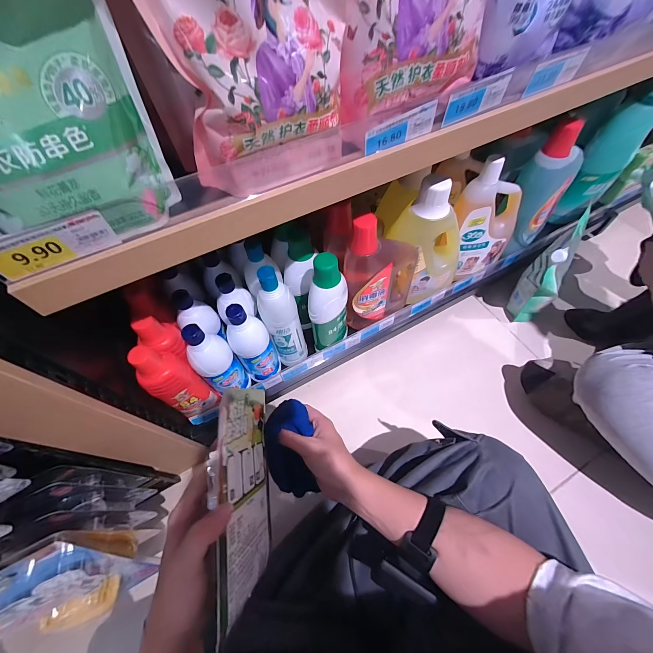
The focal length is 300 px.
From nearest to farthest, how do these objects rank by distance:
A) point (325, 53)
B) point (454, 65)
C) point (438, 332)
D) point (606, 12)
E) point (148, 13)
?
point (148, 13)
point (325, 53)
point (454, 65)
point (606, 12)
point (438, 332)

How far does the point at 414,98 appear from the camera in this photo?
0.317 meters

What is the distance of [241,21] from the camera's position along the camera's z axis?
21.0 centimetres

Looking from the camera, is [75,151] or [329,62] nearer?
[75,151]

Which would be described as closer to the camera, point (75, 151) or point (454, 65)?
point (75, 151)

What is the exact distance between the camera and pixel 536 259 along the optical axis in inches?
29.28

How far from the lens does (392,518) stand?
34.4 centimetres

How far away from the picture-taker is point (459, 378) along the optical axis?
2.369 ft

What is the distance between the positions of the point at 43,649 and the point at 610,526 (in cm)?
102.7

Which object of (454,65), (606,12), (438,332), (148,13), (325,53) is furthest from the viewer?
(438,332)

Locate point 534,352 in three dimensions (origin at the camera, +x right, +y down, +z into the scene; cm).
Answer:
(50.1, 6.2, 72.4)

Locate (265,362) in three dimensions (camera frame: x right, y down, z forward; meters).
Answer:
(-0.115, 0.069, 0.572)

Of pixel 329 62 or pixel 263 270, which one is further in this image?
pixel 263 270

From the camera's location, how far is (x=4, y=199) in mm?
230

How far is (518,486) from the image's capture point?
0.363m

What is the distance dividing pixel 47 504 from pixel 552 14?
83.4cm

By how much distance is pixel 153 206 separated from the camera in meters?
0.285

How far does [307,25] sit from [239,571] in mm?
482

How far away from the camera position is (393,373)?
0.735 metres

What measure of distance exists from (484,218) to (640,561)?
69.1 centimetres

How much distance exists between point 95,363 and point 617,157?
1.135 meters

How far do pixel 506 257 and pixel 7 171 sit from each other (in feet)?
2.815

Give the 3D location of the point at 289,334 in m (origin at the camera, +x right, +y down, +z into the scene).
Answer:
(-0.066, 0.014, 0.538)
